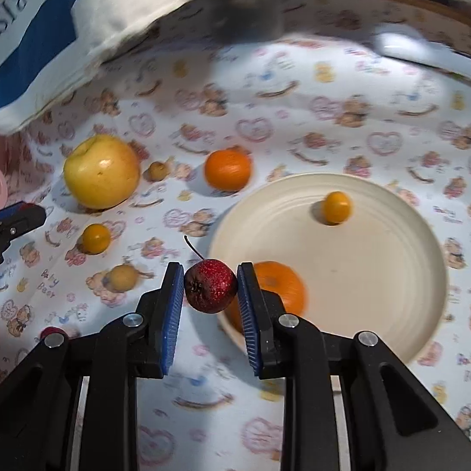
In this image, is the tangerine at x=227, y=168 narrower than 9 centimetres?
Answer: yes
farther from camera: the red fruit at x=211, y=285 or the tangerine at x=227, y=168?
Answer: the tangerine
the depth at the plate at x=373, y=271?
Answer: 17.8 centimetres
